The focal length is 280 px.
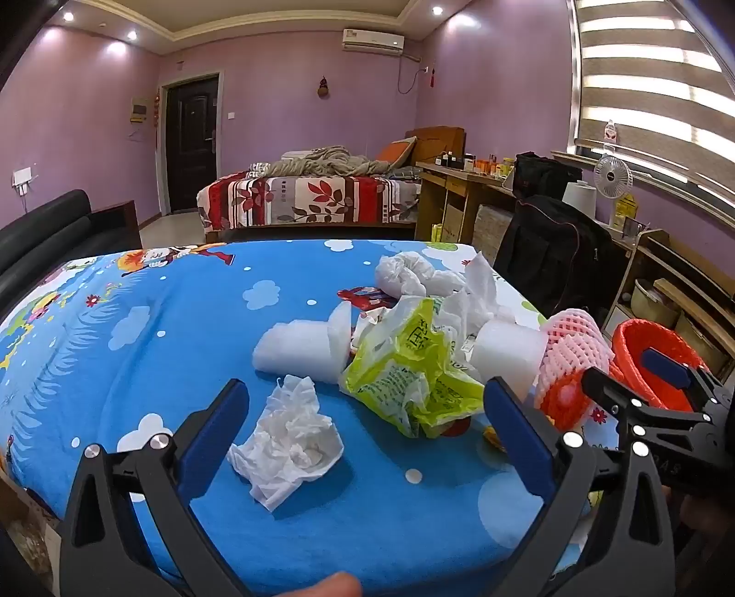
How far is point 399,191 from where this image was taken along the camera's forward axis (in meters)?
2.206

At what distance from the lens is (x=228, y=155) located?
3053mm

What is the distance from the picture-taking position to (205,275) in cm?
42.3

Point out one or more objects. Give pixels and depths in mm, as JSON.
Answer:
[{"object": "crumpled tissue", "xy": [290, 436], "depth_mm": 168}, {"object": "green-and-white plastic wrapper", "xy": [409, 372], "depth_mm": 169}, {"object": "blue cartoon cloth", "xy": [184, 322], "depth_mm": 311}]

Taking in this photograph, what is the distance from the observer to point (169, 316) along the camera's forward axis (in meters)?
0.317

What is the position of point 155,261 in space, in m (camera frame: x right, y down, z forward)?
(-0.443, -0.086, 0.470)

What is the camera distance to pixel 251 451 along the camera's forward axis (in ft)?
0.542

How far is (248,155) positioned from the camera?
3.105 meters

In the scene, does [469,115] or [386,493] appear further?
[469,115]

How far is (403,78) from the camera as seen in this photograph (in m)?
2.833

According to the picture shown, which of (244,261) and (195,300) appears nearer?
(195,300)

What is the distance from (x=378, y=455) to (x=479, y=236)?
1.491 meters

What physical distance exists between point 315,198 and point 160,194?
2831mm

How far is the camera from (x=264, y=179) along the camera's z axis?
205.9 cm

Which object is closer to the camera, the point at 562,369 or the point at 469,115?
the point at 562,369

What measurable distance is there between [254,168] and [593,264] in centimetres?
261.0

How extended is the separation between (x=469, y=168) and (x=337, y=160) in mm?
1532

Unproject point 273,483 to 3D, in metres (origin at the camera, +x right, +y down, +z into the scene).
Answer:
(-0.059, 0.116, 0.147)
